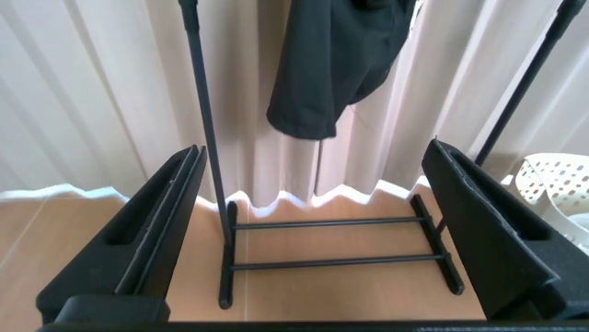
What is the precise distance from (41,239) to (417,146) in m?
1.486

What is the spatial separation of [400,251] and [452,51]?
2.316 ft

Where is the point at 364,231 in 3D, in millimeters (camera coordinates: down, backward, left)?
(259, -1185, -289)

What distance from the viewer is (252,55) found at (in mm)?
854

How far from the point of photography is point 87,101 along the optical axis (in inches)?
37.31

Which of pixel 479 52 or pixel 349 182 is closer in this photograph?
pixel 479 52

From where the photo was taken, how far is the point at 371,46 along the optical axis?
0.556 meters

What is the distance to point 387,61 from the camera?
69.9cm

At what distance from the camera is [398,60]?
882 millimetres

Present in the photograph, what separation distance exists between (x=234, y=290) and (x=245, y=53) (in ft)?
2.474

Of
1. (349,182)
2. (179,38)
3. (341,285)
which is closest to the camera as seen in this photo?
(179,38)

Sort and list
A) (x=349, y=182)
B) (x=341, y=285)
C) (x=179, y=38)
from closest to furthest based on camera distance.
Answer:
(x=179, y=38)
(x=341, y=285)
(x=349, y=182)

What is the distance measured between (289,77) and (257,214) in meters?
0.897

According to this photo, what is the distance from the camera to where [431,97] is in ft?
3.379

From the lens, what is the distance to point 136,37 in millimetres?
797

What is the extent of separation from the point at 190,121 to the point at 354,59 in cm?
65.0

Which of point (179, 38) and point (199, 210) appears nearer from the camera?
point (179, 38)

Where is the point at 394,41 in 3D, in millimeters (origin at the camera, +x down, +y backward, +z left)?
(-271, -653, -224)

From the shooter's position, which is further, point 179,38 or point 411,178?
point 411,178

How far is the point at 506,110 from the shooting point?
2.491ft

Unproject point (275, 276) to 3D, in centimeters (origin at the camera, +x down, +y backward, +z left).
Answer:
(38.2, -104.5, 5.5)

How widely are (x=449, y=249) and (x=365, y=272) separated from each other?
1.122 ft

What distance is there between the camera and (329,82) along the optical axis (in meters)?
0.426
